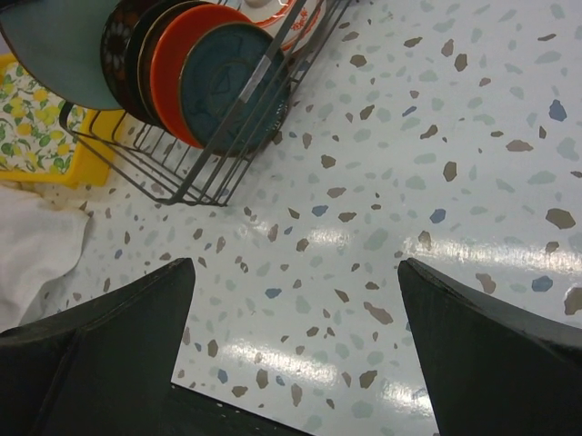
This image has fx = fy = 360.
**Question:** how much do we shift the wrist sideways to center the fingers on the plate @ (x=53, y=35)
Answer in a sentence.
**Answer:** The lateral move that lines the hand up with the plate @ (x=53, y=35) is 0.240m left.

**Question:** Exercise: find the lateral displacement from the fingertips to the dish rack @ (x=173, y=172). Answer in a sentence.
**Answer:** Centering the tool tip on the dish rack calls for a sideways translation of 0.165m left.

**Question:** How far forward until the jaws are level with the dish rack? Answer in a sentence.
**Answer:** The remaining forward travel before the fingers are even with the dish rack is 0.273m.

